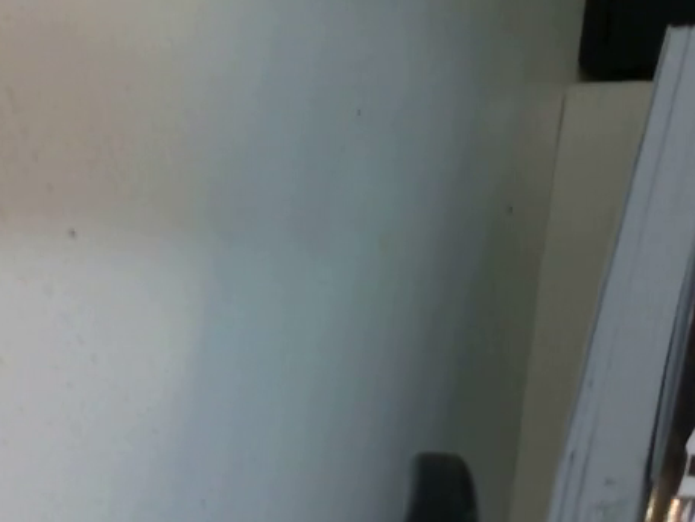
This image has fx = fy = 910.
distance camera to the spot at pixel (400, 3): 21.2 centimeters
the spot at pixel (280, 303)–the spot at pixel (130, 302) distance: 3.6 centimeters
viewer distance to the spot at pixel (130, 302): 16.1 centimeters
